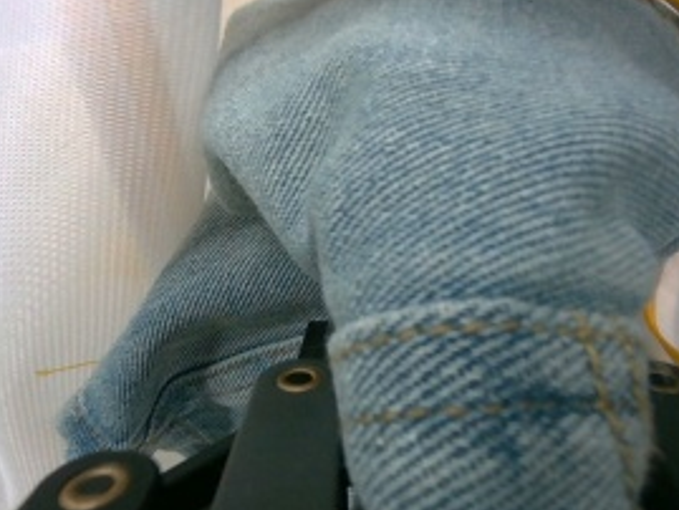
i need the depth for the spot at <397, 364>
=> about 2 inches
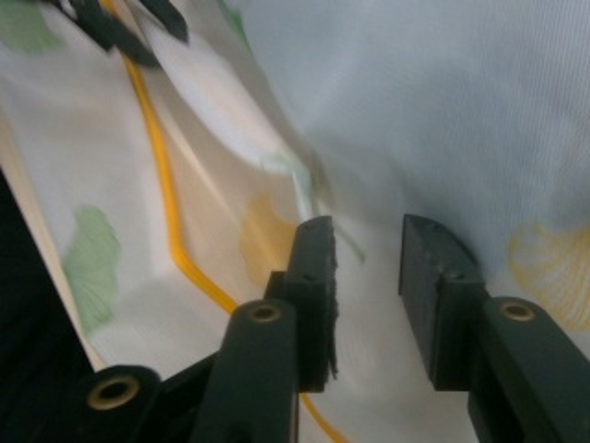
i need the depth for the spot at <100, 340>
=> about 8 inches
